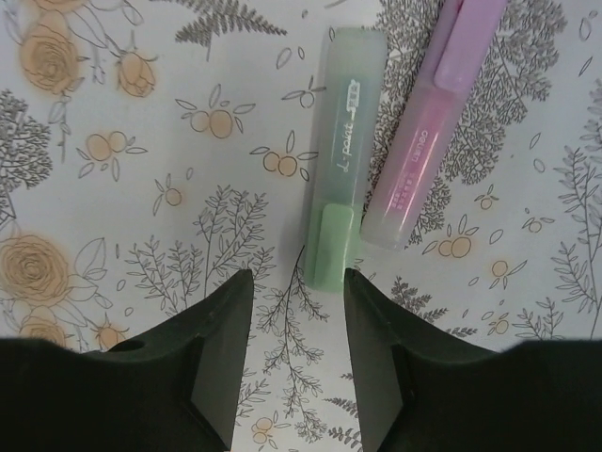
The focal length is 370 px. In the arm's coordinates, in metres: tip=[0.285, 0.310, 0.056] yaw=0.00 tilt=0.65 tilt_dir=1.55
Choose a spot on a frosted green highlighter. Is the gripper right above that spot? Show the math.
Frosted green highlighter: pixel (356, 61)
Spot straight below the gripper: (298, 250)
Offset right in the picture ≈ 0.026 m
Offset up in the picture ≈ 0.087 m
Picture right, in the arm's axes = (cos(yaw), sin(yaw)) = (cos(0.00), sin(0.00)) = (1.000, 0.000)
Picture up, in the arm's axes = (-sin(yaw), cos(yaw)) = (0.000, 1.000)
Move = offset right · picture right + offset up · picture up = 0.026 · (1.000, 0.000) + 0.087 · (0.000, 1.000) = (0.026, 0.087) m
Target = tip + move = (0.285, 0.310) + (0.026, 0.087) = (0.311, 0.397) m
Length of the move = √(0.026² + 0.087²) = 0.091 m
Lined up (within 0.02 m)? 0.091 ≥ 0.02, so no
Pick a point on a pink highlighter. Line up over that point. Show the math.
Pink highlighter: pixel (467, 25)
Spot straight below the gripper: (298, 250)
Offset right in the picture ≈ 0.068 m
Offset up in the picture ≈ 0.098 m
Picture right, in the arm's axes = (cos(yaw), sin(yaw)) = (cos(0.00), sin(0.00)) = (1.000, 0.000)
Picture up, in the arm's axes = (-sin(yaw), cos(yaw)) = (0.000, 1.000)
Move = offset right · picture right + offset up · picture up = 0.068 · (1.000, 0.000) + 0.098 · (0.000, 1.000) = (0.068, 0.098) m
Target = tip + move = (0.285, 0.310) + (0.068, 0.098) = (0.353, 0.408) m
Length of the move = √(0.068² + 0.098²) = 0.119 m
Lined up already (within 0.02 m)? 0.119 ≥ 0.02, so no
